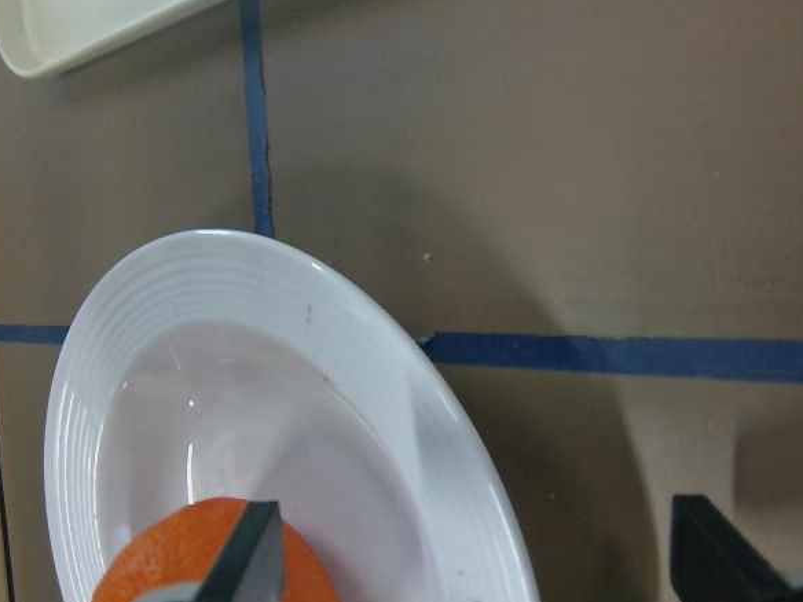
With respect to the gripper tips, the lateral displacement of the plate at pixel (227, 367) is 0.08 m to the left.
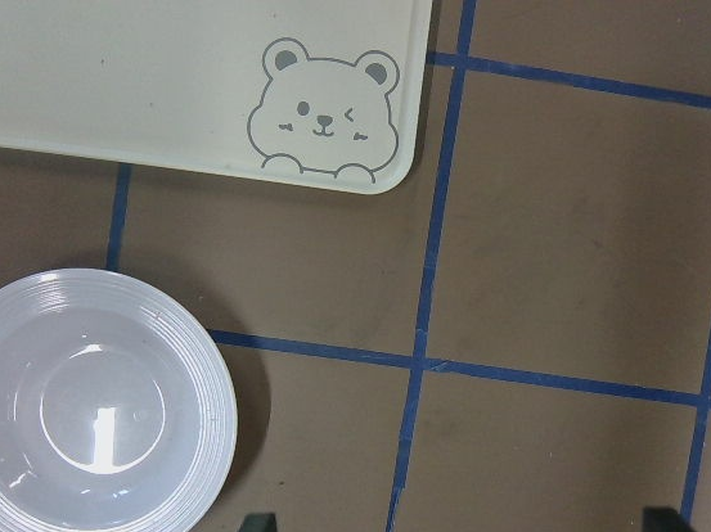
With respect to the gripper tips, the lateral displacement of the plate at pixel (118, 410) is 0.24 m to the left.
